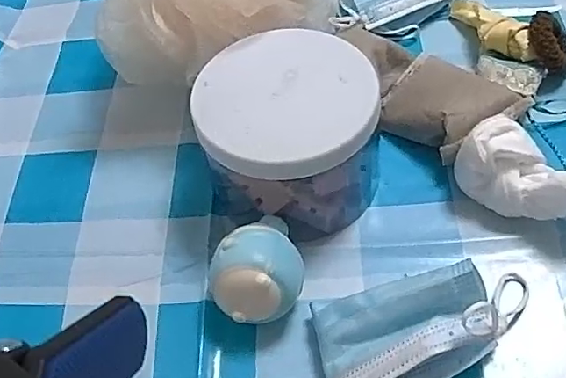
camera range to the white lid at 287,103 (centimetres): 33.1
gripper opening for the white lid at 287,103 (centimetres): 9.8
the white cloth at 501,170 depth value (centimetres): 35.2
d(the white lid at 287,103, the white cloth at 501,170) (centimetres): 12.1
